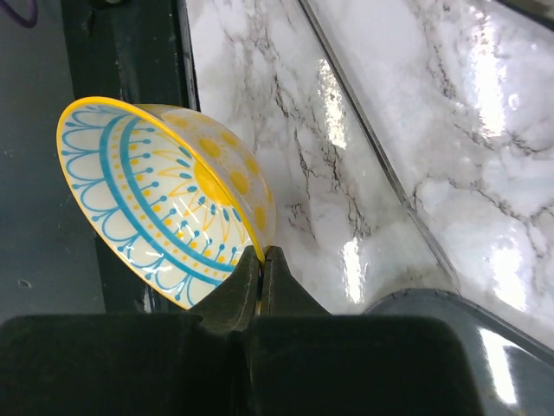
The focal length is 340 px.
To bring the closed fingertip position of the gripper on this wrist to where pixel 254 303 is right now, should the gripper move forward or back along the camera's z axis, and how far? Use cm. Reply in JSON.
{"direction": "back", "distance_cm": 6.2}

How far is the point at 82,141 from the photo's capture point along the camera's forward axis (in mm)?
161

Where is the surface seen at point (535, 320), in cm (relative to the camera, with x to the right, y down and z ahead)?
(14.1, 6.0, 18.4)

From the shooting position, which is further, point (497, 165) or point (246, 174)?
point (497, 165)

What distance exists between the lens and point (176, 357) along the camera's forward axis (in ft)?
0.112

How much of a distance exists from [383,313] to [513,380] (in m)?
0.076

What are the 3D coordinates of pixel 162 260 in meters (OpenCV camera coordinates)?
(-0.070, 0.030, 0.202)

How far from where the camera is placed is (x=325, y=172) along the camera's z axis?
0.226 metres

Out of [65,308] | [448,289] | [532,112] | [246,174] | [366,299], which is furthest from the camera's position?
[65,308]

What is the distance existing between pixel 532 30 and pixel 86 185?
243mm

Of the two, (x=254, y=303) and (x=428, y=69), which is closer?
(x=254, y=303)

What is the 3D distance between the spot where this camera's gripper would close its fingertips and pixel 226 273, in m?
0.055

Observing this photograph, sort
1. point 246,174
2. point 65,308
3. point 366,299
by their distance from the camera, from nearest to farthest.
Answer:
point 246,174 → point 366,299 → point 65,308

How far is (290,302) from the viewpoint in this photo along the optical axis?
0.085m

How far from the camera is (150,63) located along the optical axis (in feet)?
0.909

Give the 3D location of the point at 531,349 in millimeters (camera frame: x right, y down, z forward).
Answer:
(136, 76, 182)

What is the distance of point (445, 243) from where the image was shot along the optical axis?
0.199 meters

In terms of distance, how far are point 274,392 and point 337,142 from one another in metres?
0.204

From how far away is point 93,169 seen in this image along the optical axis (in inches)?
6.91

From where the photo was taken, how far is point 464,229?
19.4 centimetres

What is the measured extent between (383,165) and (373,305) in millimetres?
89

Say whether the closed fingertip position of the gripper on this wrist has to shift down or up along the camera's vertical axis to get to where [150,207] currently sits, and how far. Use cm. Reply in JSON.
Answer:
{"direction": "up", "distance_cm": 2.1}

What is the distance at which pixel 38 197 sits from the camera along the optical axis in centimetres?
36.1

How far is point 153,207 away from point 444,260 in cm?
17.6

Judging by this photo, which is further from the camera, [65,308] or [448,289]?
[65,308]

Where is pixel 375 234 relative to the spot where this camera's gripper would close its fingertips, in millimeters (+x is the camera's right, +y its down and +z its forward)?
(67, -4, 68)

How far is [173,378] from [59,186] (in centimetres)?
38.0
